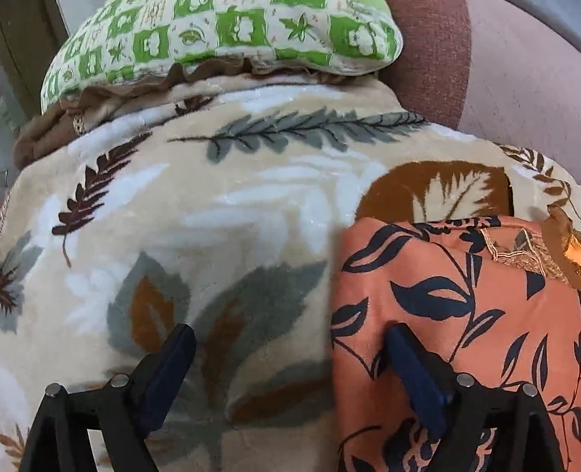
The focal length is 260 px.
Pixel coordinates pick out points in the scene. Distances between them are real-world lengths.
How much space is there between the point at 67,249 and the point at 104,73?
199 mm

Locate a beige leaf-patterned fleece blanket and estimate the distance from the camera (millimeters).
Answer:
(213, 219), 157 millimeters

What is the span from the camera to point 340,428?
0.277 ft

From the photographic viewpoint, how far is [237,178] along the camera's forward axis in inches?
6.83

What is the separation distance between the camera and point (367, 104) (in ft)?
0.734

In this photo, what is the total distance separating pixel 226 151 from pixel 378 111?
149 mm

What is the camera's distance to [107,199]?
0.181 meters

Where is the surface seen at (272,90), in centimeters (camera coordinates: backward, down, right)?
(-20.9, -13.1, -1.5)

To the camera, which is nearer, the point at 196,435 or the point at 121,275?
the point at 196,435

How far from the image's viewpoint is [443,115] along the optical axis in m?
0.250

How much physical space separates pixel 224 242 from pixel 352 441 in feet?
0.400

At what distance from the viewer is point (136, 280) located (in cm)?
13.8

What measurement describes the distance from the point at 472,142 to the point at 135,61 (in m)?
0.357

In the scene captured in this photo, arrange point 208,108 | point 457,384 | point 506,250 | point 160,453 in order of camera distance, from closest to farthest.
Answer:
1. point 457,384
2. point 160,453
3. point 506,250
4. point 208,108

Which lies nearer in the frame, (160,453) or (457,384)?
(457,384)

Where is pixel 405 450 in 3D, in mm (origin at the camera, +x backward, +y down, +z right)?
(-68, 82, 46)

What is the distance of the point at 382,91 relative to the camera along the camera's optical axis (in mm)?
239

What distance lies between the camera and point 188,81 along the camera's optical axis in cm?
19.8
